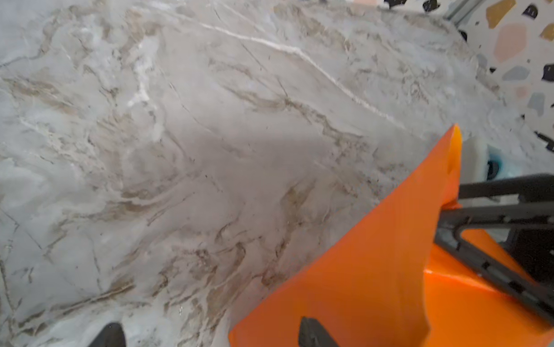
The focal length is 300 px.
Of point (374,197) and point (237,262), the one farther from the camera is point (374,197).
Point (192,318) sits 232 millimetres from the camera.
Between point (552,14) and point (399,71), the one closer to the camera is point (399,71).
From the camera's viewpoint, the closer of point (276,46) and point (136,194) is point (136,194).
In the real scene, point (374,197) and point (276,46) are separated by 227 millimetres, point to point.
